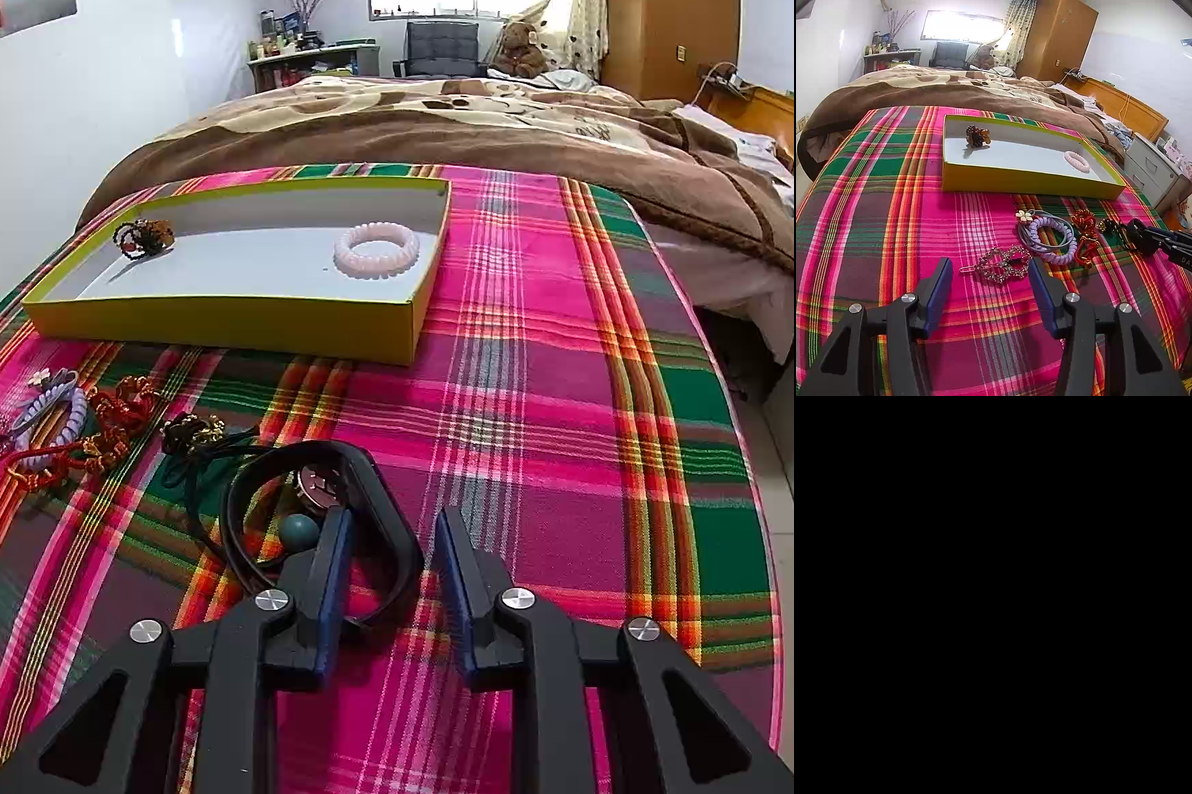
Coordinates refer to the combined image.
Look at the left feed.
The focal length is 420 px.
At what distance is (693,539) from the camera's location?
0.390ft

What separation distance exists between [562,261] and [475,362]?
0.384ft

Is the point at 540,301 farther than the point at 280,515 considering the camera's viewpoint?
Yes

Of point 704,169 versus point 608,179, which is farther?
point 704,169

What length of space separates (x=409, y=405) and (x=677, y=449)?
11.5cm

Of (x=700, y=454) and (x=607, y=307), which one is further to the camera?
(x=607, y=307)

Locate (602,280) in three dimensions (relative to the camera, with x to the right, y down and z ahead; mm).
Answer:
(126, -72, 228)

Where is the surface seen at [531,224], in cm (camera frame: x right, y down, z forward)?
(9.9, -12.7, 27.7)

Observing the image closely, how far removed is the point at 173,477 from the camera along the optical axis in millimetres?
147

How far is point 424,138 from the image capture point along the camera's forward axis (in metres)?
0.67

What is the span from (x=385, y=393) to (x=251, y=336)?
0.07 m

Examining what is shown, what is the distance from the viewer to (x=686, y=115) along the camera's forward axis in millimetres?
1128

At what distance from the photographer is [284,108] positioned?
0.80m

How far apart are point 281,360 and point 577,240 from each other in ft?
0.71

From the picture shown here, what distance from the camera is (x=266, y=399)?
0.567 feet

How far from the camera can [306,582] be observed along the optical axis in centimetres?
8.4

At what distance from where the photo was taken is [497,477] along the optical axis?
14.4cm

